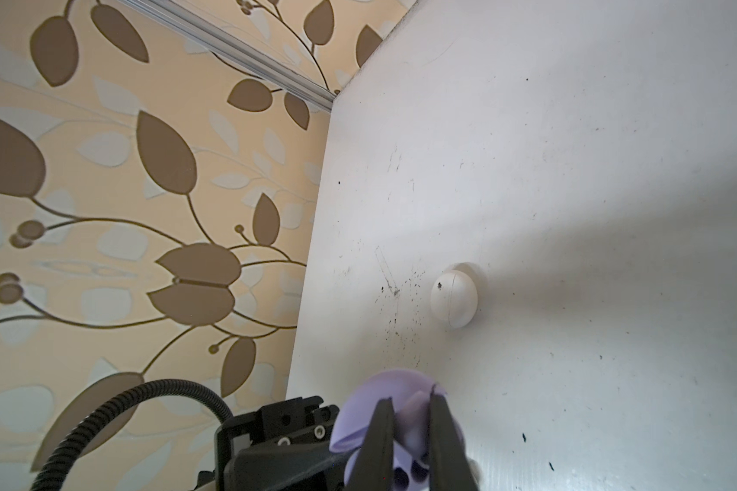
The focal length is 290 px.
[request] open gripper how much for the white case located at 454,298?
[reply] Close to 1.8in.
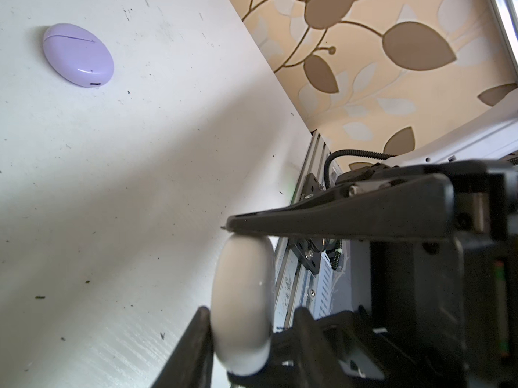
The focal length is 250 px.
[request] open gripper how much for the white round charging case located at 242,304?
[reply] Close to 0.8in.
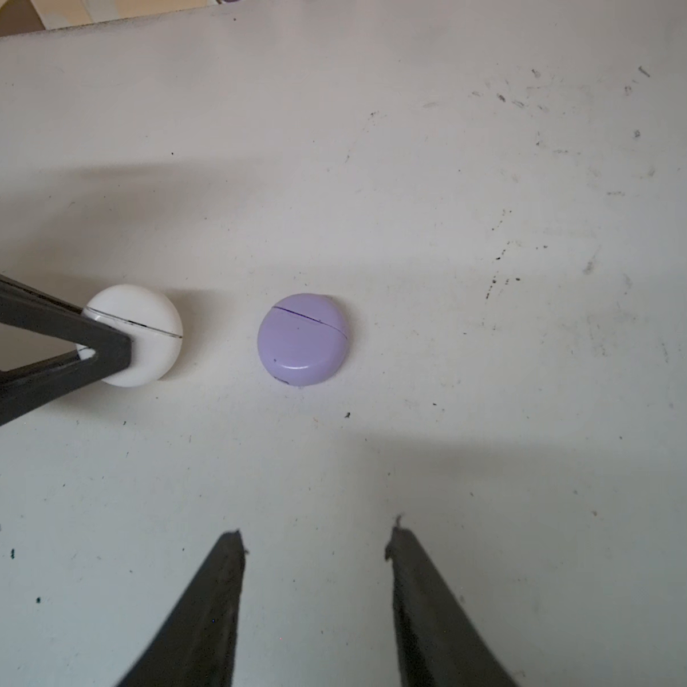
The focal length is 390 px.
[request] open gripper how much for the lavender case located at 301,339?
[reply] Close to 1.9in.
